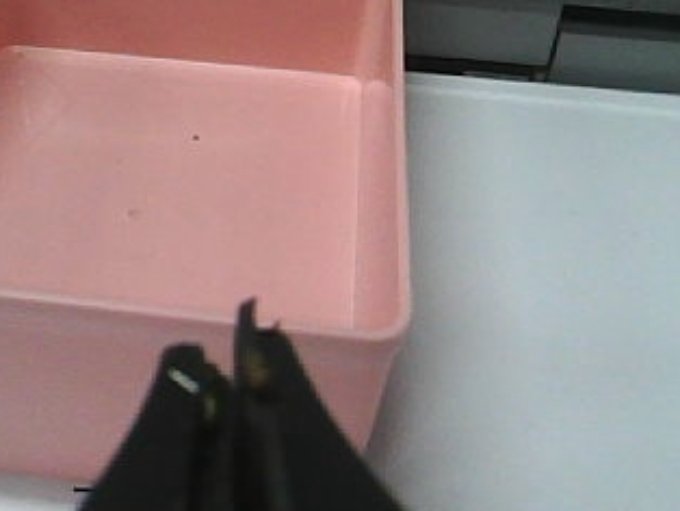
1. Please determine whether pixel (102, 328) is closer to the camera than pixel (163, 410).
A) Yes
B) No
B) No
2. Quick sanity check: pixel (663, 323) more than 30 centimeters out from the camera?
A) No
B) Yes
B) Yes
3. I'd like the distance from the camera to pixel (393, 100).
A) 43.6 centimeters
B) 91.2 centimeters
A) 43.6 centimeters
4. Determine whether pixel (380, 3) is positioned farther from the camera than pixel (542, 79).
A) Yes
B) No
B) No
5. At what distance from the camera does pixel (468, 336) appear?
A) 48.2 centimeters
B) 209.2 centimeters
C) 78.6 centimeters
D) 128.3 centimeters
A) 48.2 centimeters
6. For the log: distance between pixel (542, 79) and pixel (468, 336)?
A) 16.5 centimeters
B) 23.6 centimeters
B) 23.6 centimeters
